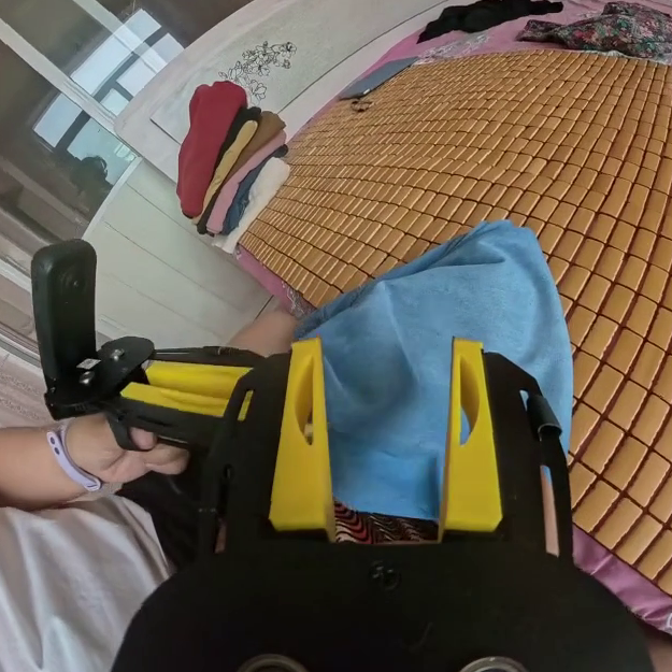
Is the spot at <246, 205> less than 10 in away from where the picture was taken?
no
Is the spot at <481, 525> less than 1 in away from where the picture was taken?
no
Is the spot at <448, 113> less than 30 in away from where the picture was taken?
yes
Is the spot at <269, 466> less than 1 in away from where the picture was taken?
no
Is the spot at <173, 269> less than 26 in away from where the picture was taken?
no
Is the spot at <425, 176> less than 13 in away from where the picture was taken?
no
